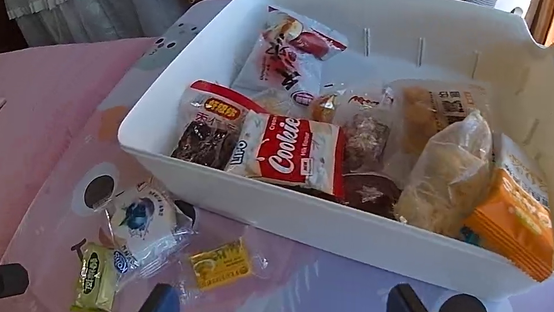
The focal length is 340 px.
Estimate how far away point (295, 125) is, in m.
0.246
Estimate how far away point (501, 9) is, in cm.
42.0
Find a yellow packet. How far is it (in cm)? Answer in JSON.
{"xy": [222, 262], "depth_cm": 23.6}
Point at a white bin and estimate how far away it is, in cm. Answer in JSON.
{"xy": [336, 229], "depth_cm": 19.0}
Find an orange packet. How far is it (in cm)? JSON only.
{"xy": [513, 226], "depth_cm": 12.8}
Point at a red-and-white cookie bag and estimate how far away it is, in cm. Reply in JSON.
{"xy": [293, 158], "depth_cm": 22.5}
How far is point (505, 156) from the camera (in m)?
0.169
